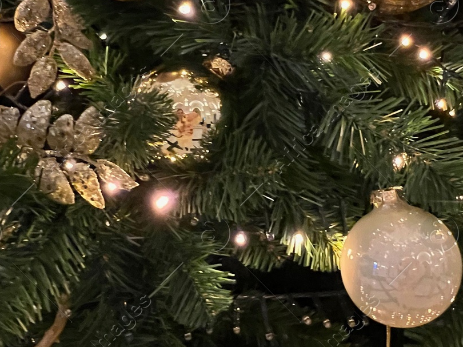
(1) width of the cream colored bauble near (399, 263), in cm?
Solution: 7.4 centimeters
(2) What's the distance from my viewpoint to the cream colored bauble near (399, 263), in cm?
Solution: 39.8 centimeters
